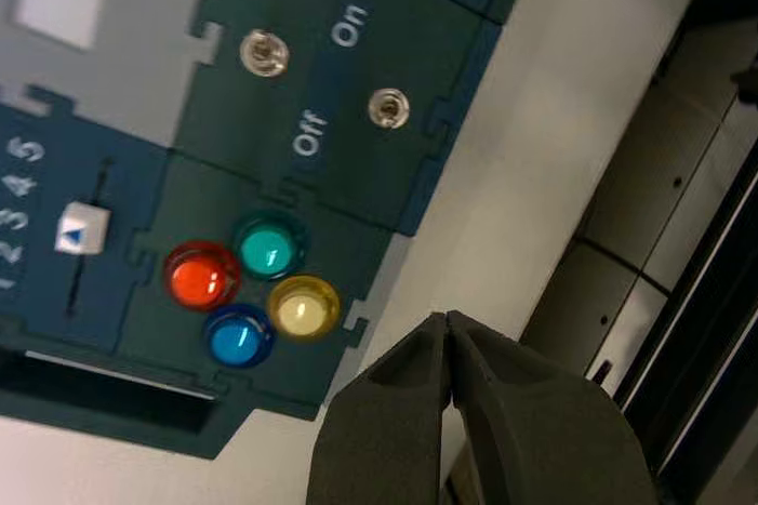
I need the width of the bottom switch at x=388, y=107. Measure in mm. Answer: Approx. 18 millimeters
